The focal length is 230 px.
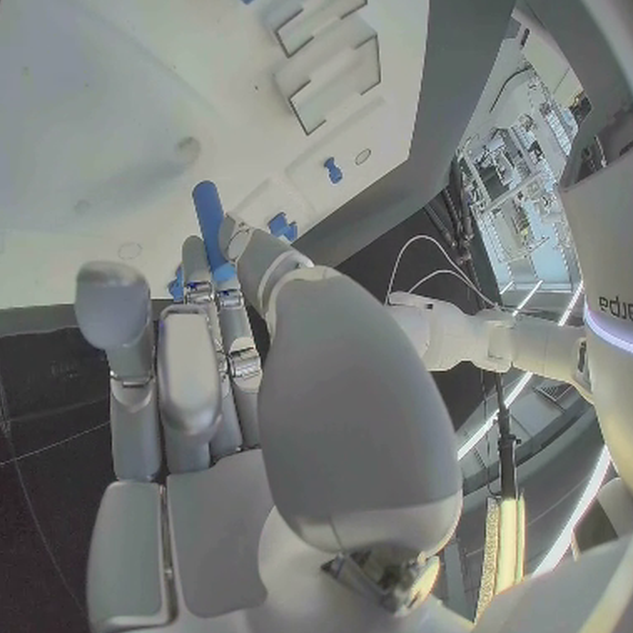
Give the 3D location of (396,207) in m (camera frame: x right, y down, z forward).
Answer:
(0.204, -0.213, 0.526)

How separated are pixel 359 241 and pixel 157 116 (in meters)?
0.589

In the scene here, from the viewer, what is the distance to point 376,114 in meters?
0.189

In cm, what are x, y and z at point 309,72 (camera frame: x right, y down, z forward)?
(0.0, -11.8, 10.7)

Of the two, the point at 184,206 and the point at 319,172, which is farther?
the point at 319,172

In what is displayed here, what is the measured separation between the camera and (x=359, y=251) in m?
0.773

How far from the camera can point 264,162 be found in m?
0.178

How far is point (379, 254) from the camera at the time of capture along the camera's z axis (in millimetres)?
771

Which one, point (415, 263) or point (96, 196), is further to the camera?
point (415, 263)

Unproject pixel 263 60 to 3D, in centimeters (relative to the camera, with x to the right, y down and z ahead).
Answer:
(-2.7, -12.1, 9.8)

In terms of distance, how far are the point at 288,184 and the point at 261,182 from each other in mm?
33

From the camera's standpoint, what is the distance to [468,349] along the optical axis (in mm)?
419

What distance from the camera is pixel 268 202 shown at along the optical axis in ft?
0.760

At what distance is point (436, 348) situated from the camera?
0.369 meters

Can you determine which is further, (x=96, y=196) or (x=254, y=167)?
(x=254, y=167)

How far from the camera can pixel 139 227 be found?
14.7cm

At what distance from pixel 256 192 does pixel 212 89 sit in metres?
0.112

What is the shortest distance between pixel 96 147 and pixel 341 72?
0.156 m

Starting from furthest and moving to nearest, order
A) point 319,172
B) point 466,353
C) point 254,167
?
point 466,353, point 319,172, point 254,167

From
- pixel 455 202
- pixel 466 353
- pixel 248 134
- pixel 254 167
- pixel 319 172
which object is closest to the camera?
pixel 248 134

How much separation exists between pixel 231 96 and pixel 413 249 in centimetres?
76.2

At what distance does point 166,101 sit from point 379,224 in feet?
1.887

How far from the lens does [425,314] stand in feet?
1.205
